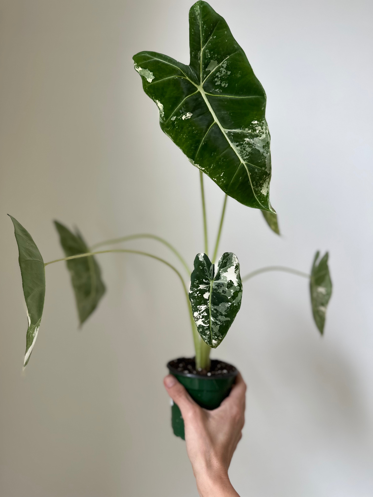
breadth of the variegated leaf seen at (215, 296) = 0.06 metres
real length of the variegated leaf seen at (215, 296) = 0.11 metres
the green plastic nursery pot measured width = 0.10 metres
